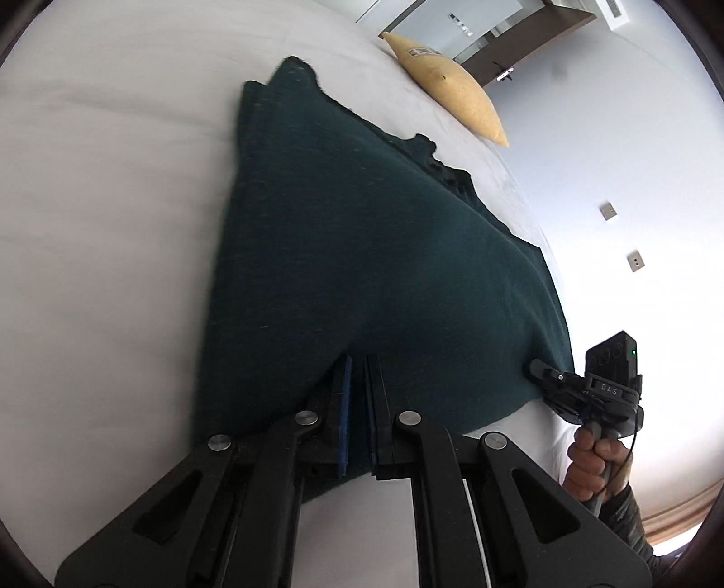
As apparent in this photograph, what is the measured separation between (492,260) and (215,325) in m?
0.221

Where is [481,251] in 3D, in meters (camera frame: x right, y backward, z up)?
(0.108, -0.212, 0.035)

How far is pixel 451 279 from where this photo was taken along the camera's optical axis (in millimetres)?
171

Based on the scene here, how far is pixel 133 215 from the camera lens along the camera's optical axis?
8.9cm

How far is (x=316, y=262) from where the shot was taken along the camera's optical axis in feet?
0.403

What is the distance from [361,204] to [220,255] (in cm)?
7.8

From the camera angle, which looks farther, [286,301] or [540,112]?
[540,112]

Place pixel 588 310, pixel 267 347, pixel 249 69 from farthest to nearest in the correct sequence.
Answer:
pixel 588 310 > pixel 249 69 > pixel 267 347

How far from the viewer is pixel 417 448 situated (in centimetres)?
6.3

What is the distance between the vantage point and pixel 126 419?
0.063 metres

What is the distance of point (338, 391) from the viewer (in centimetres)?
9.1

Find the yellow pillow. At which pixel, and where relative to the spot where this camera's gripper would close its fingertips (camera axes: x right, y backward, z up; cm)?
(452, 86), offset (27.0, -42.3, 58.0)

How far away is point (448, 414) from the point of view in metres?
0.142

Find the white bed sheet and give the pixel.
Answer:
(104, 217)

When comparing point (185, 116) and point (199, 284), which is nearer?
point (199, 284)

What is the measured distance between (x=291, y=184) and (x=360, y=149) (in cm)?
6.2

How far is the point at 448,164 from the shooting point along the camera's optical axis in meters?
0.367

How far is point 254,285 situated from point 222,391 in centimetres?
4.2

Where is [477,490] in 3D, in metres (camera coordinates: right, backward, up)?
(0.033, -0.055, -0.051)
